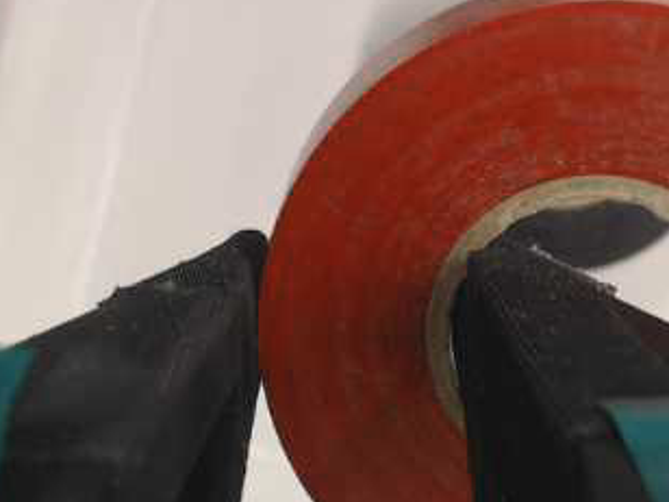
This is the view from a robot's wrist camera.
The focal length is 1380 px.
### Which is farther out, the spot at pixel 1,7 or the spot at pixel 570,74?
spot at pixel 1,7

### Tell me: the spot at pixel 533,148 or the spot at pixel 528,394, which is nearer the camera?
spot at pixel 528,394

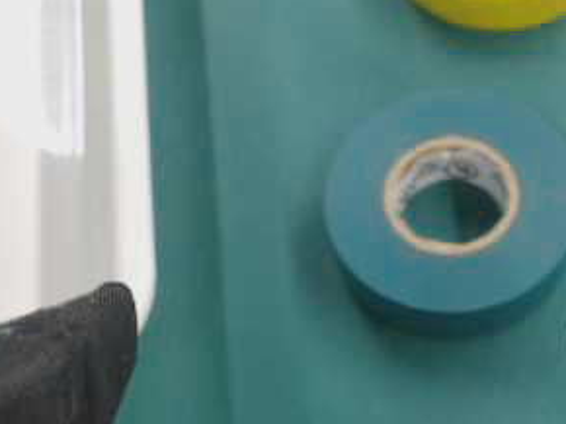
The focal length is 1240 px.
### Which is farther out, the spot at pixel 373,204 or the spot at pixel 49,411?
spot at pixel 373,204

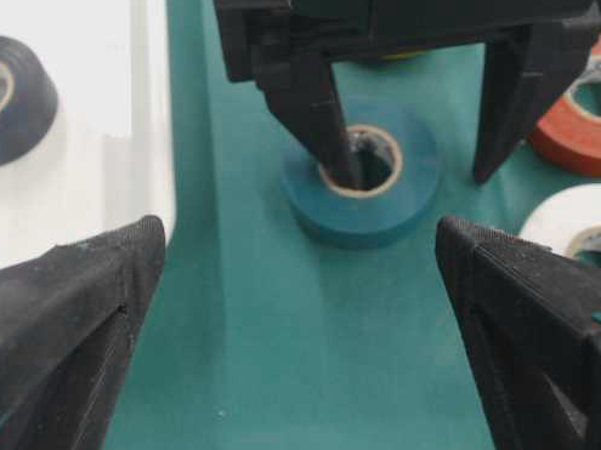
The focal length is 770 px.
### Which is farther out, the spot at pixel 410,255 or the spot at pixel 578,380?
spot at pixel 410,255

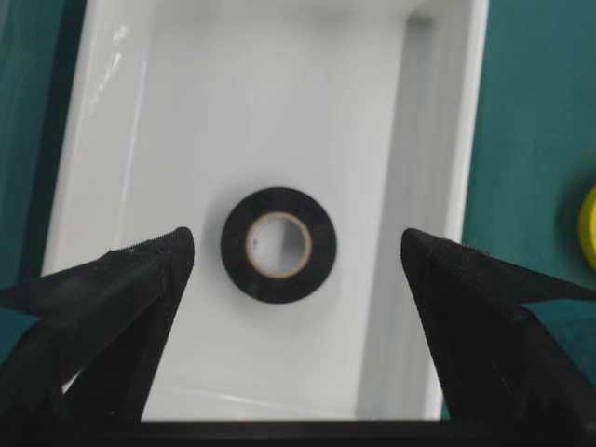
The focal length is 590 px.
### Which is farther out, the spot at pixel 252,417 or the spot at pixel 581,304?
spot at pixel 252,417

